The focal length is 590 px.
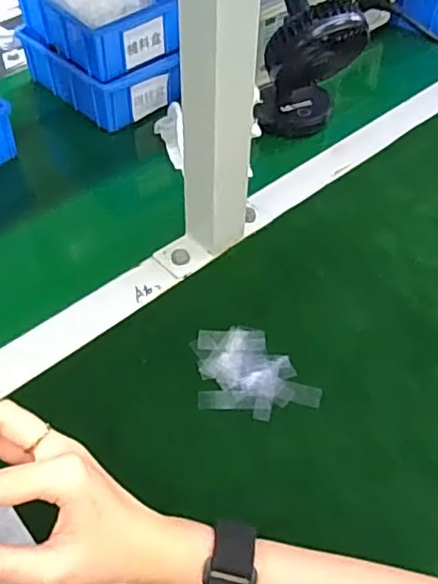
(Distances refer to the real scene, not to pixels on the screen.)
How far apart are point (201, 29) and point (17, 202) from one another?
35.9 cm

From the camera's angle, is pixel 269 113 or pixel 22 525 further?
pixel 269 113

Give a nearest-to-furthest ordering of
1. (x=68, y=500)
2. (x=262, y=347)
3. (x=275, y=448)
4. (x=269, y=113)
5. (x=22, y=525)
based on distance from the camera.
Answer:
(x=68, y=500), (x=22, y=525), (x=275, y=448), (x=262, y=347), (x=269, y=113)

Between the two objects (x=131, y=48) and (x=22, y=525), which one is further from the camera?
(x=131, y=48)

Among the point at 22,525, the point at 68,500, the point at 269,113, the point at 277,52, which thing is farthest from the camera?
the point at 269,113

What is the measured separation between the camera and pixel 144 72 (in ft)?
2.110

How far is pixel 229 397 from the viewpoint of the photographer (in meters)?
0.438

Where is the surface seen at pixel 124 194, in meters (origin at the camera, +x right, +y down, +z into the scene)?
(-0.123, -0.126, 0.745)

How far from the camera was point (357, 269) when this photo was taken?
0.533m

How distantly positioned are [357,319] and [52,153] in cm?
44.8

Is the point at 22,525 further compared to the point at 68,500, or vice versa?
the point at 22,525

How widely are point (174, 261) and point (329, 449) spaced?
0.212m

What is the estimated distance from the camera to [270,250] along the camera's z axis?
1.757 ft

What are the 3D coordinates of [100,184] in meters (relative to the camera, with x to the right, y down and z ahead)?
(-0.150, -0.136, 0.728)

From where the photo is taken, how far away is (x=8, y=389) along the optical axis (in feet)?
1.414

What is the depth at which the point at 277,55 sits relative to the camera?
0.589 meters

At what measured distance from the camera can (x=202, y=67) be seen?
41.2 cm

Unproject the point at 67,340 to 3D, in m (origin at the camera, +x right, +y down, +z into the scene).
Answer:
(-0.123, 0.039, 0.466)

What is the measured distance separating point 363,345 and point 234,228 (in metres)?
0.151

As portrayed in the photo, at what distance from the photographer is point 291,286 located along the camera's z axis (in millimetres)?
510

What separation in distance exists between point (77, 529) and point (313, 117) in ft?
1.750

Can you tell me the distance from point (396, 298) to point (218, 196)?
17.4 cm

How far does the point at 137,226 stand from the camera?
0.779m
